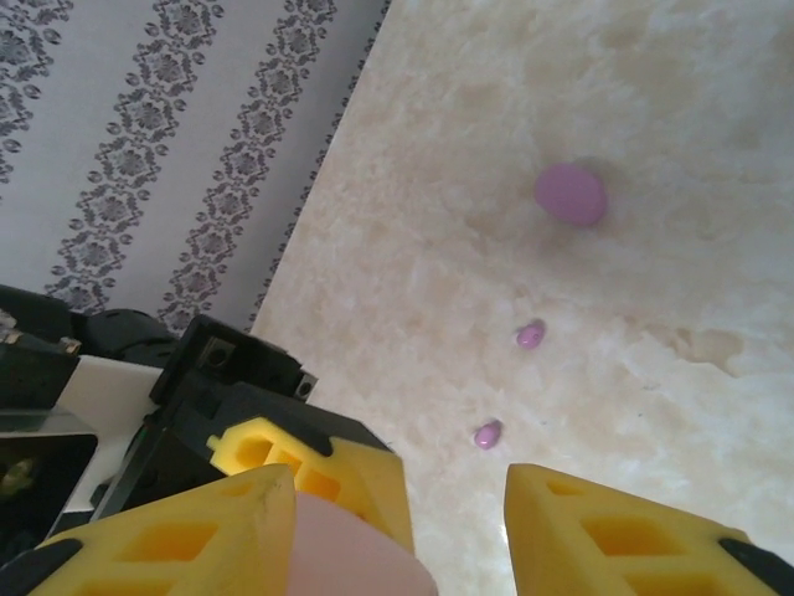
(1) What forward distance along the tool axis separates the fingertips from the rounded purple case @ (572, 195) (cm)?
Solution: 31.3 centimetres.
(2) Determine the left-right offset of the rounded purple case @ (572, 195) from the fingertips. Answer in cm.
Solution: 13.9 centimetres right.
